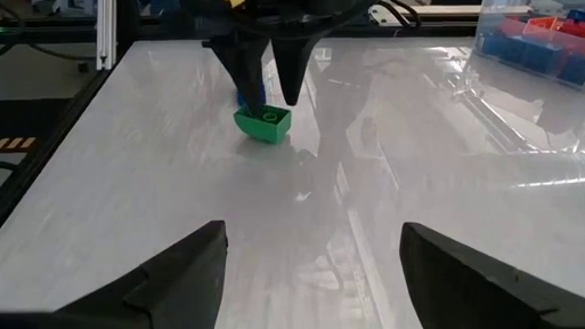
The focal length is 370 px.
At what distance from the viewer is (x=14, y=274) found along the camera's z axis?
0.771ft

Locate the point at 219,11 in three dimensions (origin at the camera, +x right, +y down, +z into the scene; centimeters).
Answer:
(-5.2, -10.7, 26.1)

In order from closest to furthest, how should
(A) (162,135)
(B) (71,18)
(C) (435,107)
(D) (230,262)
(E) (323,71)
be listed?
1. (D) (230,262)
2. (A) (162,135)
3. (C) (435,107)
4. (E) (323,71)
5. (B) (71,18)

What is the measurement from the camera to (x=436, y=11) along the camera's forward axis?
671 millimetres

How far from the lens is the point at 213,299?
0.09 metres

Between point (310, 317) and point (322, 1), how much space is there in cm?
21.6

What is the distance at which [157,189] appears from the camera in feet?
1.01

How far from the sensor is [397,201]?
306 mm

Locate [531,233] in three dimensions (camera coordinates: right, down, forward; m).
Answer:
(0.179, 0.052, 0.282)

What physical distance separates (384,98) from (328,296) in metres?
0.28

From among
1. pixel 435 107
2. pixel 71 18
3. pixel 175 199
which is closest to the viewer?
pixel 175 199

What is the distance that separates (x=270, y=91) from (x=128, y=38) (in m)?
0.27

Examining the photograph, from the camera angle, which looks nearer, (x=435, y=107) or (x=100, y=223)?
(x=100, y=223)

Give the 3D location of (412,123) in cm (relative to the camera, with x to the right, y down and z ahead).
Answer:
(12.8, -4.3, 40.5)

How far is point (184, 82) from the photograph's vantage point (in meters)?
0.47

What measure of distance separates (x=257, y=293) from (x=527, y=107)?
38.7 centimetres

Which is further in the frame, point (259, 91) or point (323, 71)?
point (323, 71)

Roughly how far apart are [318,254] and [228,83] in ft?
0.94

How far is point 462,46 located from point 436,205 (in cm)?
39.2

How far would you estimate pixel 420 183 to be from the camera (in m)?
0.33

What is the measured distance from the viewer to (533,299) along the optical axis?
2.51 inches

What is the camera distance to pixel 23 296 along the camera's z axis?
0.22m

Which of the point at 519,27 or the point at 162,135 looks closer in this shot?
the point at 162,135
